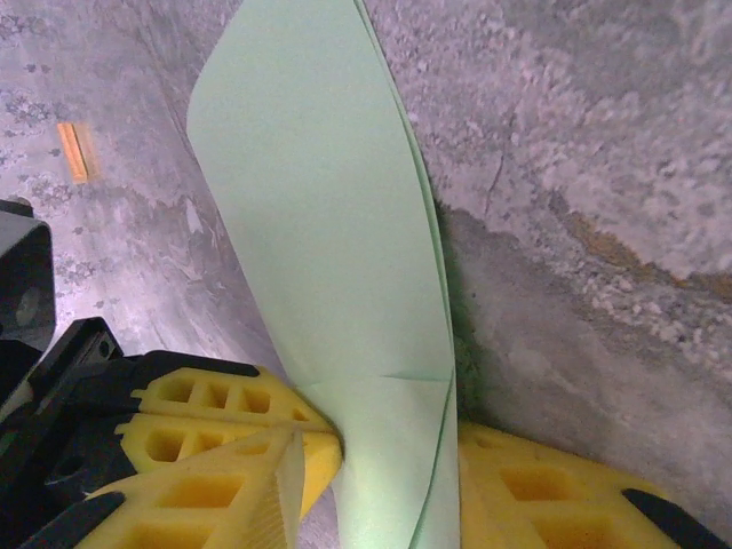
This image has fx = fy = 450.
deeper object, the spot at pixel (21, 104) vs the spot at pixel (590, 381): spot at pixel (21, 104)
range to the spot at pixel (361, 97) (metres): 0.096
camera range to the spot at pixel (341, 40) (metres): 0.096
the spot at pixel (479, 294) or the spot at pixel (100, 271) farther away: spot at pixel (100, 271)
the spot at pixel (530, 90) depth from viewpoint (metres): 0.066
